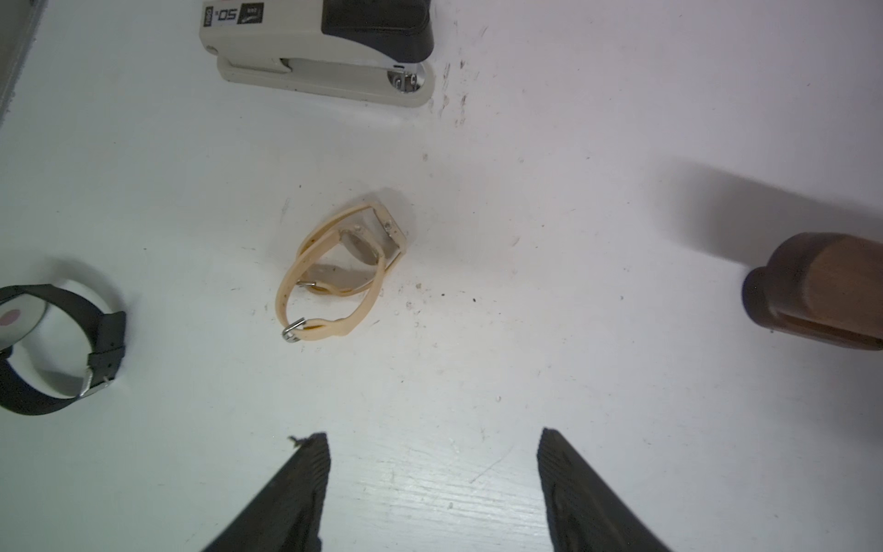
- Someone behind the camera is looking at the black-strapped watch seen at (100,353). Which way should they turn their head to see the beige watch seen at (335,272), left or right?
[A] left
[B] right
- B
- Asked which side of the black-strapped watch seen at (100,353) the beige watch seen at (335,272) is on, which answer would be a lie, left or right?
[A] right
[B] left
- B
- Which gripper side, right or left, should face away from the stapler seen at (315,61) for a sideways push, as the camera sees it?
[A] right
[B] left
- A
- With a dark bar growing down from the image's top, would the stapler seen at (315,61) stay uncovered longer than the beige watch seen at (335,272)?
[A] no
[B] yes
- A
